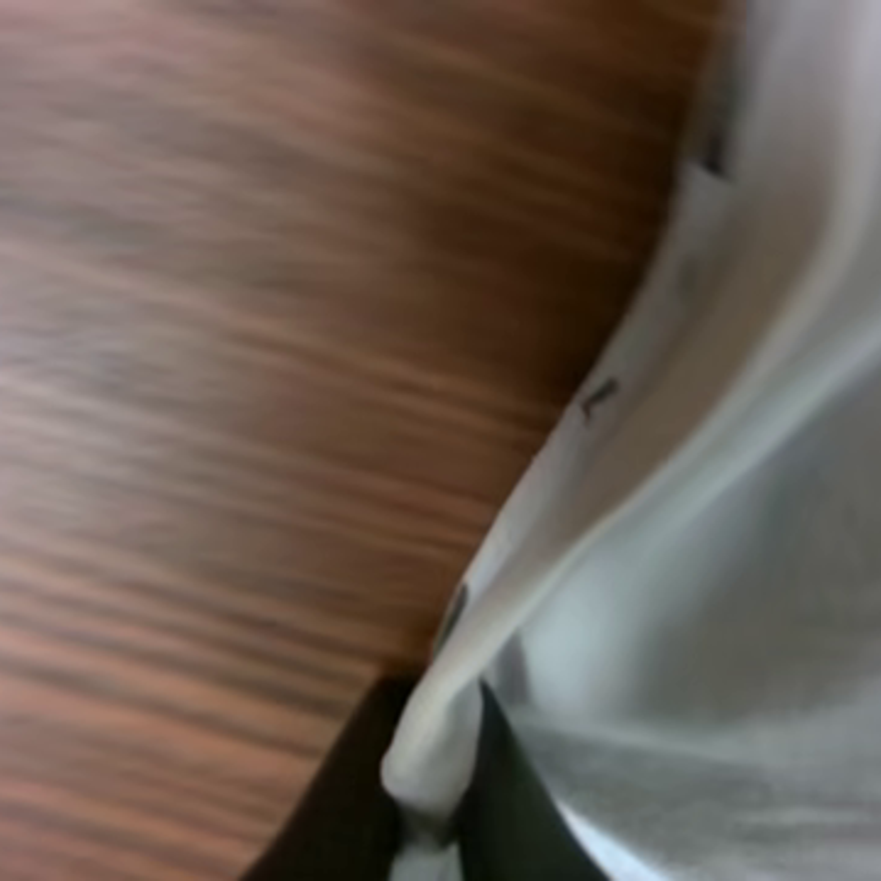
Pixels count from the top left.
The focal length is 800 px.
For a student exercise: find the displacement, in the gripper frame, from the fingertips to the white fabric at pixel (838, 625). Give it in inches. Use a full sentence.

To bring the fingertips to the white fabric, the gripper must move 1.8 in right, 0.6 in up and 0.1 in back.

